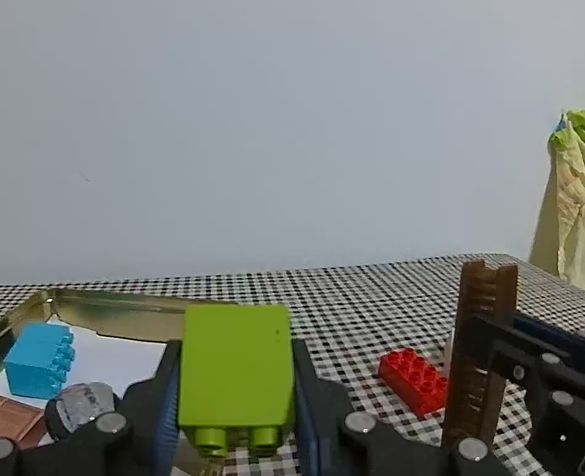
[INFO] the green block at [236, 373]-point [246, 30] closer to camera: the green block at [236, 373]
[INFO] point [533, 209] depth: 58.0 centimeters
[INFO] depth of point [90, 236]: 39.0 centimeters
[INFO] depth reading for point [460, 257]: 54.1 centimeters
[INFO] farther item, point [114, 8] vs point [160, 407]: point [114, 8]
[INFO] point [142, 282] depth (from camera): 39.2 centimeters
